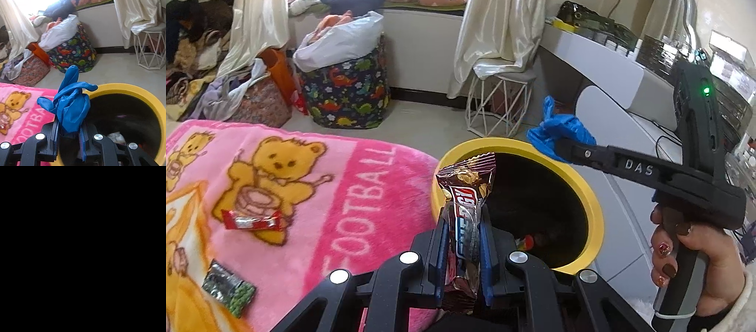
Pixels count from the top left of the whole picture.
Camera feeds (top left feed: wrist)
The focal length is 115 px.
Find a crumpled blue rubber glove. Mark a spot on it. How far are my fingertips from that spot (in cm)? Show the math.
Where the fingertips would meet: at (69, 117), depth ≈ 12.9 cm
Crumpled blue rubber glove: at (70, 102), depth ≈ 10.5 cm
Forward = object depth − fingertip depth = 10.5 − 12.9 = -2.4 cm
Right of the fingertips ≈ 0.0 cm
Down from the fingertips ≈ -2.2 cm
Straight-line distance = √(forward² + right² + down²) = √((-2.4)² + 0.0² + (-2.2)²) = 3.3 cm
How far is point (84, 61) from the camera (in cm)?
122.9
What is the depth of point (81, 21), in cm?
127.1
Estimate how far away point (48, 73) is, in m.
1.637
